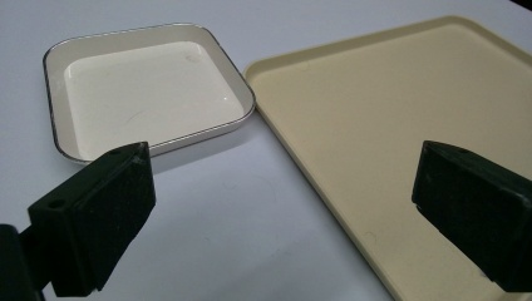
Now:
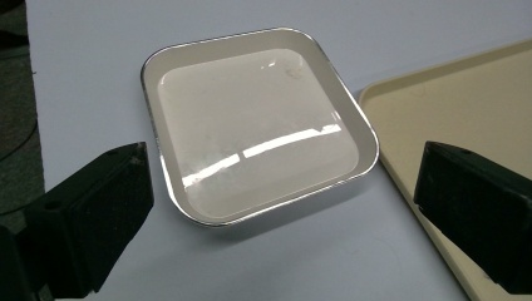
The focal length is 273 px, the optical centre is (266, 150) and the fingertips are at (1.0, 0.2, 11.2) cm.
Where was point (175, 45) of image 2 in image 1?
[80, 37]
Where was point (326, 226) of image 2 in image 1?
[209, 168]
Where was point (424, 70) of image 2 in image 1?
[306, 50]
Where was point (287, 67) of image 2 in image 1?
[188, 54]
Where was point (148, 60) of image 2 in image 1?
[52, 49]
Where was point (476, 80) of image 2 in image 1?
[355, 58]
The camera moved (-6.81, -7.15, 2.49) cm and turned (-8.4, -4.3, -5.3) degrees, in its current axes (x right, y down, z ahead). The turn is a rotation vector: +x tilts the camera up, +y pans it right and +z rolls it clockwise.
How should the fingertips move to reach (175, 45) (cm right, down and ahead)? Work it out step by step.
Same point in image 1: (80, 37)
Lens distortion: small
Without the rotation = (80, 37) rotated by (8.4, 4.3, 5.3) degrees = (109, -23)
Shift in y = -23 - 45 = -68 px
Pixels from centre = -23 - 150 = -173 px
Depth = (focal length * move down - pixels from centre * move ahead) / shift = (273 * (-7.15) - (-173) * 2.49) / (-68) = (-1951.95 - (-430.77)) / (-68) = -1521.18 / (-68) = 22.4 cm
Right of the camera = (x - centre x) * depth / focal length = (175 - 266) * 22.4 / 273 = -7.5 cm
Down from the camera = (y - centre y) * depth / focal length = (45 - 150) * 22.4 / 273 = -8.6 cm
Offset = (right, down, depth) - fingertips = (-7.5, -8.6, 22.4) - (1.0, 0.2, 11.2) = (-8.5, -8.8, 11.2) cm
Would closing now pinch that exact spot? no
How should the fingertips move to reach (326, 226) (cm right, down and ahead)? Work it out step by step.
Same point in image 1: (209, 168)
Lens distortion: small
Without the rotation = (209, 168) rotated by (8.4, 4.3, 5.3) degrees = (230, 124)
Shift in y = 124 - 226 = -102 px
Pixels from centre = 124 - 150 = -26 px
Depth = (focal length * move down - pixels from centre * move ahead) / shift = (273 * (-7.15) - (-26) * 2.49) / (-102) = (-1951.95 - (-64.74)) / (-102) = -1887.21 / (-102) = 18.5 cm
Right of the camera = (x - centre x) * depth / focal length = (326 - 266) * 18.5 / 273 = 4.1 cm
Down from the camera = (y - centre y) * depth / focal length = (226 - 150) * 18.5 / 273 = 5.2 cm
Offset = (right, down, depth) - fingertips = (4.1, 5.2, 18.5) - (1.0, 0.2, 11.2) = (3.1, 5.0, 7.3) cm
Would closing now pinch that exact spot? no
